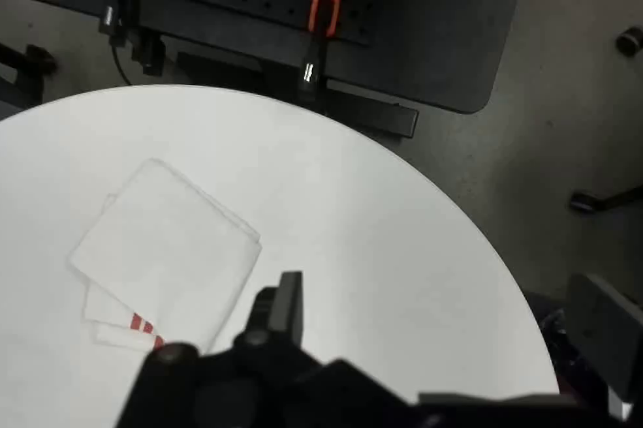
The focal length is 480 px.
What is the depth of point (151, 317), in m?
0.545
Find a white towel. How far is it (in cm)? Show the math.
Pixel: (166, 253)
Endpoints: (112, 343), (209, 196)
Size in the image = √((209 - 112)² + (343 - 196)²) = 176 px
Actual size ≈ 20.2 cm
Distance from the camera = focal length × actual size / size in the image = 480 × 20.2 / 176 = 55.1 cm
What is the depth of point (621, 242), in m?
1.267
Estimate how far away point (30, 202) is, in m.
0.537
